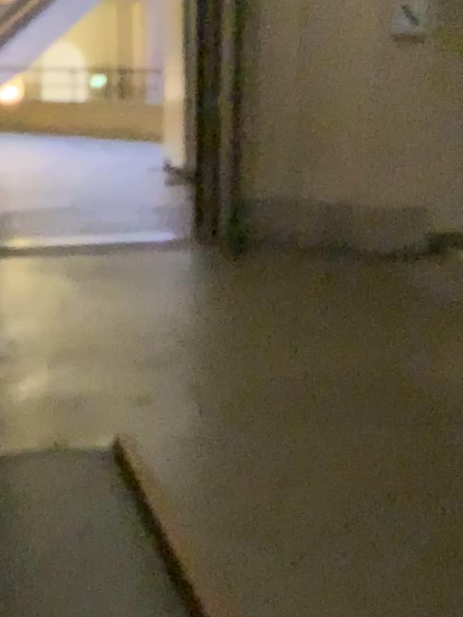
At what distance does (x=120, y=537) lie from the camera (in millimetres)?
3096

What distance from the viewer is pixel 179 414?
14.5 feet

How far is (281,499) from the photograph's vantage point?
366 centimetres

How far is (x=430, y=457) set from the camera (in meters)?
4.05

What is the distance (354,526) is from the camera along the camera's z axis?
11.4 ft
